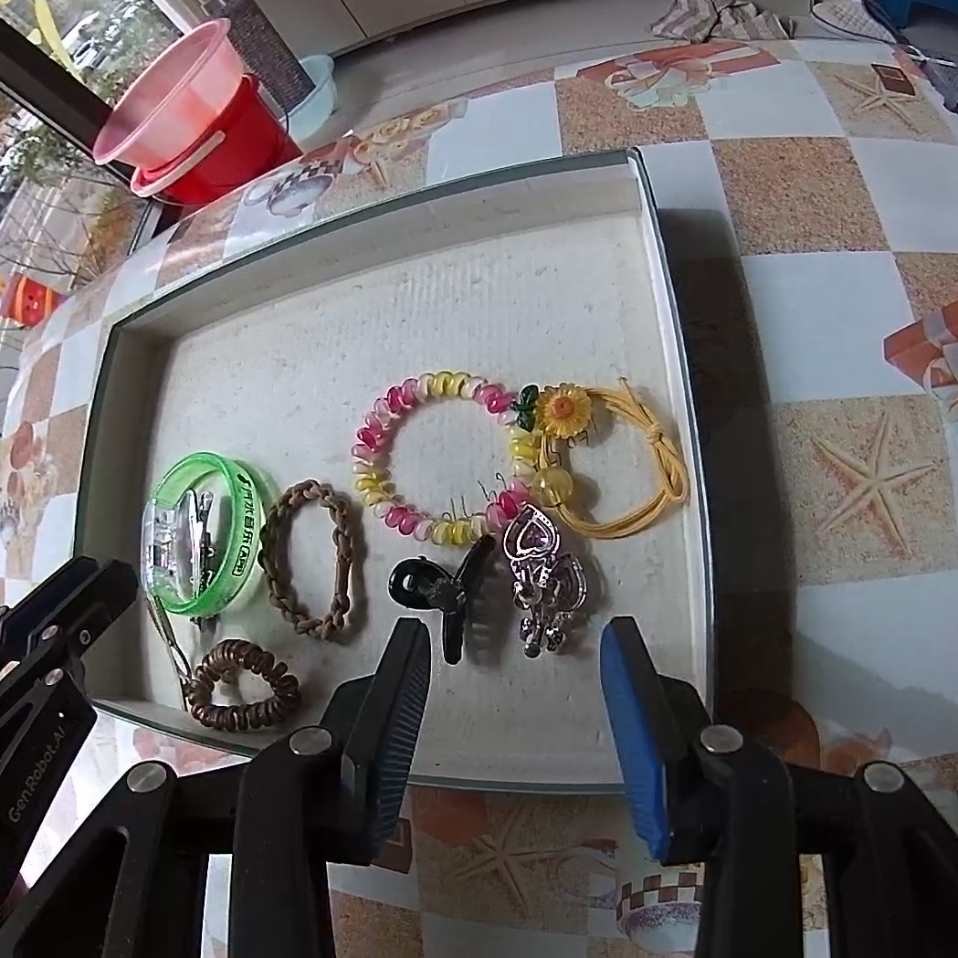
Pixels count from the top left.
Operator: Is the silver charm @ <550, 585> narrow enough to fit in a gripper that opens to 1 cm?
Robot: No
Operator: With respect to the picture, does the silver charm head down or up to reach the shallow tray @ <519, 276>?
Robot: Up
